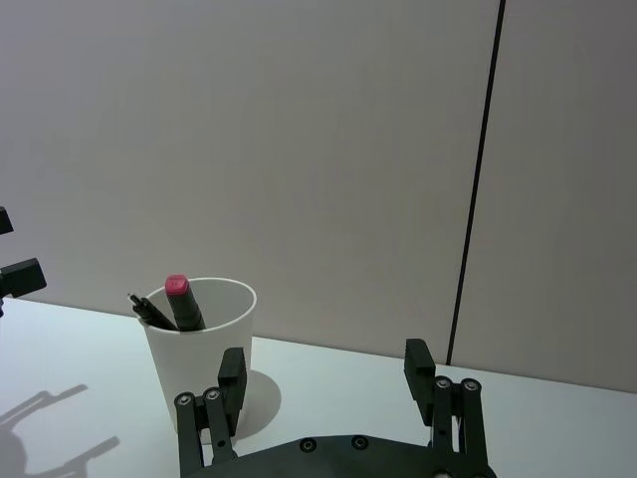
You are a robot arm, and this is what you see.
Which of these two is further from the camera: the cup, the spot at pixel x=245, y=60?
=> The spot at pixel x=245, y=60
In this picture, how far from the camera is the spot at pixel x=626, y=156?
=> About 316 mm
